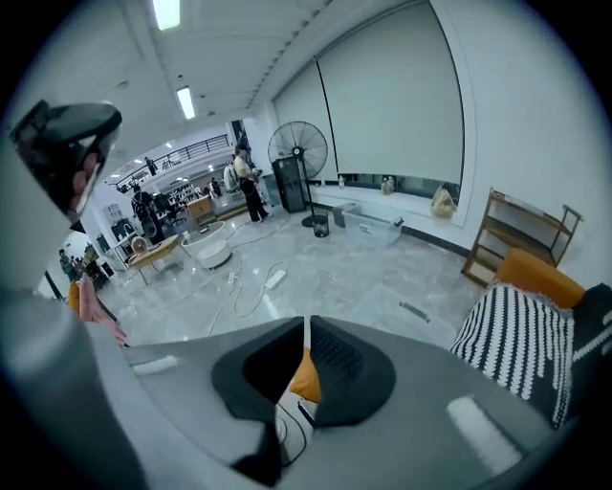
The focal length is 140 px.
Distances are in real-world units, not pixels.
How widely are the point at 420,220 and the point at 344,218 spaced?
33.06 inches

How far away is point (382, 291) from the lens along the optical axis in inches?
38.17

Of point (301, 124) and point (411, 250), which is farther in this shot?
point (301, 124)

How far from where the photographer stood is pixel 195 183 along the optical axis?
564.5 centimetres

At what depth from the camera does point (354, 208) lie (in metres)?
1.811

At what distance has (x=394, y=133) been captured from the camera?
1.184m

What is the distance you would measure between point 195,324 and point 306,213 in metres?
2.325

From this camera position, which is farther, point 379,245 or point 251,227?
point 251,227

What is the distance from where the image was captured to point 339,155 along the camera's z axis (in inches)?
78.45

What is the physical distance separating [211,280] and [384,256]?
1.886 m

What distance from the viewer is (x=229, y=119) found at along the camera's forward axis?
119.08 inches

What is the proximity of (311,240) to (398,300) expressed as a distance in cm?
118.7

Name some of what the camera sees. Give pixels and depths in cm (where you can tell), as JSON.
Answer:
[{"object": "standing fan", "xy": [298, 149], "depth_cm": 168.3}, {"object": "orange pillow", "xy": [307, 377]}]

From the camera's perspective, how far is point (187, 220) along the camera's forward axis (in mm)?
3984

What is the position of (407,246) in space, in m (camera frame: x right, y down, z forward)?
(1.073, 0.018, 1.312)

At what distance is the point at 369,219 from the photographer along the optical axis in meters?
1.380

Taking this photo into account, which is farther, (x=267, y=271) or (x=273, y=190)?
(x=273, y=190)

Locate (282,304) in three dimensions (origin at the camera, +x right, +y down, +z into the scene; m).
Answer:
(-0.168, 0.469, 1.074)
